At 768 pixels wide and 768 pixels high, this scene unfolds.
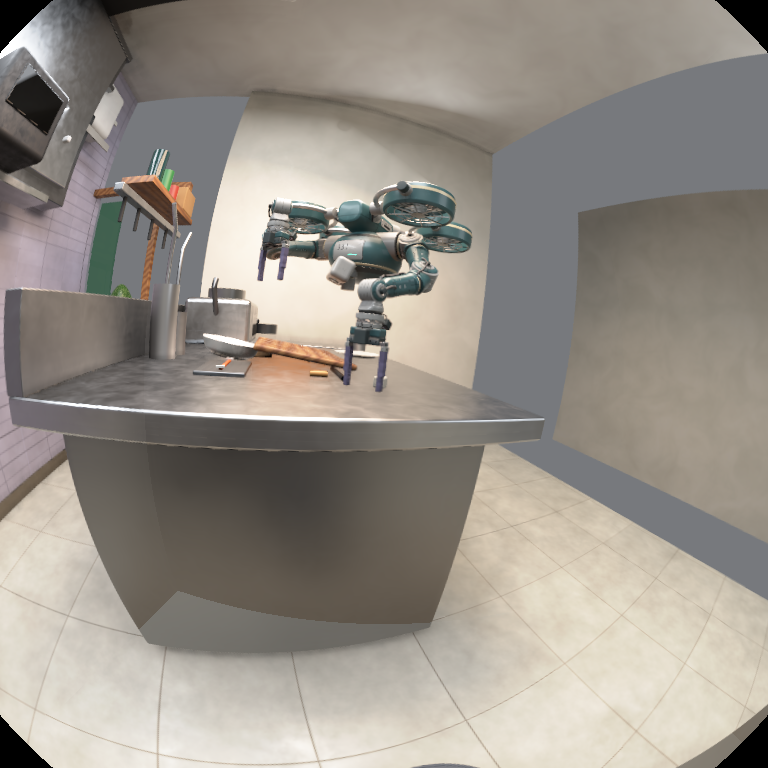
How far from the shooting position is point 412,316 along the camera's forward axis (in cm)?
237.7

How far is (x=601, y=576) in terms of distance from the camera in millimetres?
1093

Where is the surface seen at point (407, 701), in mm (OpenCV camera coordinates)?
(72, 979, 574)

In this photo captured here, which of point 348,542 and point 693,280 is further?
point 693,280

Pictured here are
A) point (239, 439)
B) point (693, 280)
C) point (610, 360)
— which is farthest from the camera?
point (610, 360)

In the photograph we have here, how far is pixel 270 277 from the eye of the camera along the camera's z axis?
6.428ft

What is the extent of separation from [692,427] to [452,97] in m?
3.485

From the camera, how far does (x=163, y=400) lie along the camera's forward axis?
0.437 meters

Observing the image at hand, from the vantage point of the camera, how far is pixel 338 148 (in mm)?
1879

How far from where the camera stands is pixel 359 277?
1068 millimetres

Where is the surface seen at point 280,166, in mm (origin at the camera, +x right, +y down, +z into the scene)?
(-768, -1615, 1779)

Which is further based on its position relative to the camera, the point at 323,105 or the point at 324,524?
the point at 323,105

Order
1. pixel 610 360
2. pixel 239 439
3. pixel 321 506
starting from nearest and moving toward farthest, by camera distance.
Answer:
pixel 239 439 < pixel 321 506 < pixel 610 360

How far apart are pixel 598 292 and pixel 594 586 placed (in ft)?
10.217

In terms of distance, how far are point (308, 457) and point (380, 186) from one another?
2.259 m

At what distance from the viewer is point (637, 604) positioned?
832 millimetres

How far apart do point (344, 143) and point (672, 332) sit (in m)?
3.407

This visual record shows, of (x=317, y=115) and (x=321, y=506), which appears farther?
(x=317, y=115)

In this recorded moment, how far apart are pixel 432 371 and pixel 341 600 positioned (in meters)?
2.045

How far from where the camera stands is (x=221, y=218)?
173.7 centimetres

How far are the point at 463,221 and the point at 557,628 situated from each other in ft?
9.411

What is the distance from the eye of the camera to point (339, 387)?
2.418ft

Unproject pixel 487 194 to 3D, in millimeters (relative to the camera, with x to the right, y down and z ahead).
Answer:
(971, -1778, 2374)
